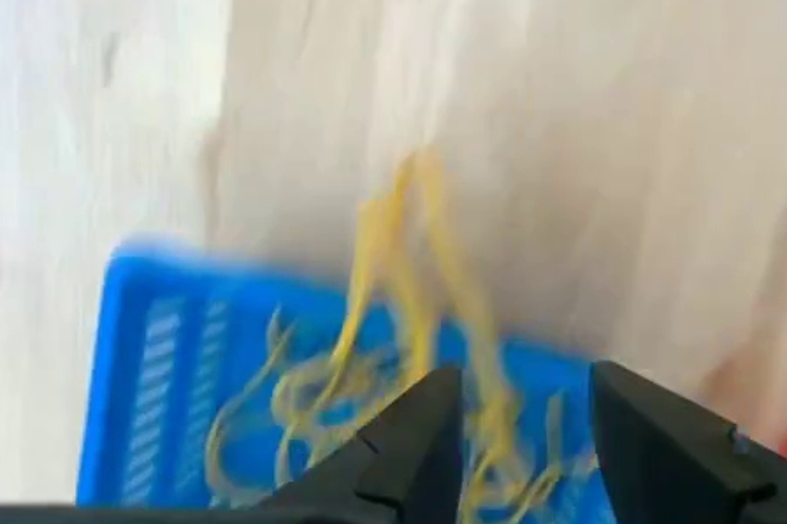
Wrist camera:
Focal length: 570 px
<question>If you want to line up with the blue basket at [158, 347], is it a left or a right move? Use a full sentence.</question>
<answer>In this image, the blue basket at [158, 347] sits on the gripper's left.</answer>
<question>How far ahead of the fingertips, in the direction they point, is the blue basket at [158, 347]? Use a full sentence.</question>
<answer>The axial distance from the jaws to the blue basket at [158, 347] is 4.8cm.</answer>
